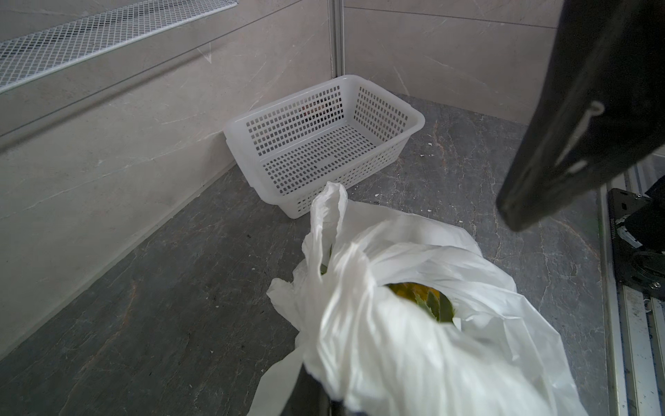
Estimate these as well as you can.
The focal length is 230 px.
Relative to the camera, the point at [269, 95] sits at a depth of 61cm.
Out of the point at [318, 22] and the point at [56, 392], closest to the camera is the point at [56, 392].
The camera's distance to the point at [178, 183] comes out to 49cm.
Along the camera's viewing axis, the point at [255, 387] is 30cm out.
